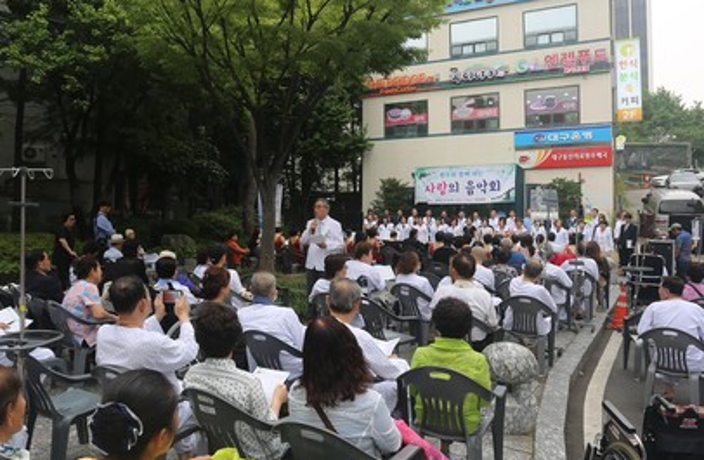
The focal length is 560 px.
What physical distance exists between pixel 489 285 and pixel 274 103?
10738 millimetres

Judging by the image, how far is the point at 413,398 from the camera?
3607 mm

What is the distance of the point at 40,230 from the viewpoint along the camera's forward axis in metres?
16.8

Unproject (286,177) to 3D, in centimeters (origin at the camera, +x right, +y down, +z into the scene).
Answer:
(-289, -231, 2471)

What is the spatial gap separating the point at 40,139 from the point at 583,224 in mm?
16495

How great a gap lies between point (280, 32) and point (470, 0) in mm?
17923

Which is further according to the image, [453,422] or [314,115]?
[314,115]

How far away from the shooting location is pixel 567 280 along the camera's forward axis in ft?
24.3

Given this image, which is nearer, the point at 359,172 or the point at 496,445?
the point at 496,445

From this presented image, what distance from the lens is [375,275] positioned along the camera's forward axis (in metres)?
7.16

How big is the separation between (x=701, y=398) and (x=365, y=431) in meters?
3.73

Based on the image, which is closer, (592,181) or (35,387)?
(35,387)

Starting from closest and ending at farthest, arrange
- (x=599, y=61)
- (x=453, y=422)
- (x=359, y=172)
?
(x=453, y=422) < (x=599, y=61) < (x=359, y=172)

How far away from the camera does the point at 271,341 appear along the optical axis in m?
4.20

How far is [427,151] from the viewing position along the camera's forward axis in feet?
83.2

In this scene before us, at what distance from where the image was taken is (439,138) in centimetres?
2518

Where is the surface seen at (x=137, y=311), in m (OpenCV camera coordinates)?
(-1.33, 0.51, 3.46)

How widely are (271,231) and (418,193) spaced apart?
15.4 m

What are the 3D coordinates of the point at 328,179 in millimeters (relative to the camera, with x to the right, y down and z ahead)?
(-1137, -2415, 26829)

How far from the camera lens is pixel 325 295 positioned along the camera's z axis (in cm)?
646

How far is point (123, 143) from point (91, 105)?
245cm

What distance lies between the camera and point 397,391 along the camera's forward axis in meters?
3.68

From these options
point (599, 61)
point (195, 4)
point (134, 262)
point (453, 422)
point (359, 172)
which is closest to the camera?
point (453, 422)
